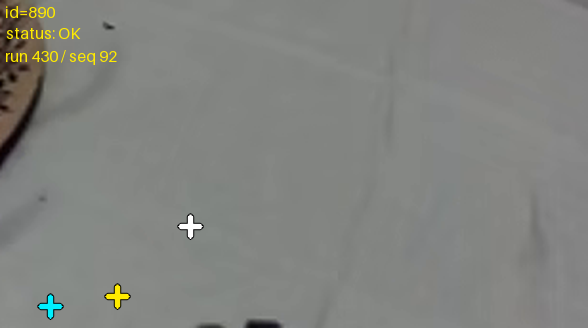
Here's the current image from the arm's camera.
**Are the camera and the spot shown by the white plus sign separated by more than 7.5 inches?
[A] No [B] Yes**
B

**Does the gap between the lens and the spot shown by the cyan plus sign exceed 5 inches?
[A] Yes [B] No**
A

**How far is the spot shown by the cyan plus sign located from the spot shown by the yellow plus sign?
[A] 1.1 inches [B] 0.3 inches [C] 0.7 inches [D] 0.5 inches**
A

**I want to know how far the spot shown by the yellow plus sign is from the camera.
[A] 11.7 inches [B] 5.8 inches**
A

